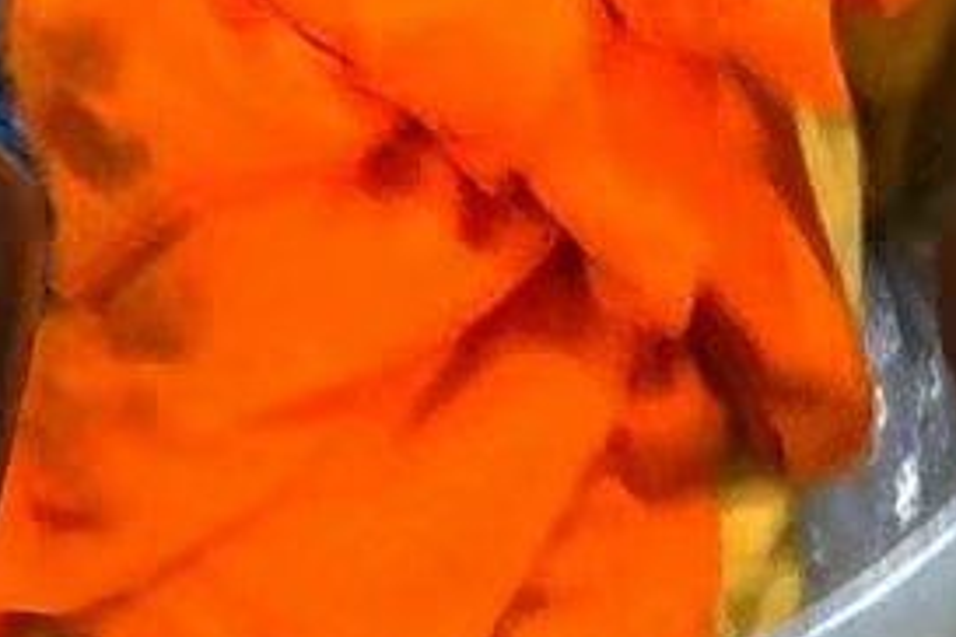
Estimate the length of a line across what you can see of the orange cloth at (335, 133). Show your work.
Physical size ≈ 12.9 cm
Endpoints: (23, 105), (804, 176)
Size in pixels = sqrt((804 - 23)^2 + (176 - 105)^2) = 784 px
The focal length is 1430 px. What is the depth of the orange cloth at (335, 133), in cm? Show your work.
Depth = focal length * physical size / size in pixels = 1430 * 12.9 / 784 = 23.5 cm
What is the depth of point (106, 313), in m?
0.211
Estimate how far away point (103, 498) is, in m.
0.198
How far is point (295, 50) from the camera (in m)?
0.217
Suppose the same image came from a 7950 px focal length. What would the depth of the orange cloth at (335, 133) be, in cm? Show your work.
Depth = focal length * physical size / size in pixels = 7950 * 12.9 / 784 = 130.8 cm
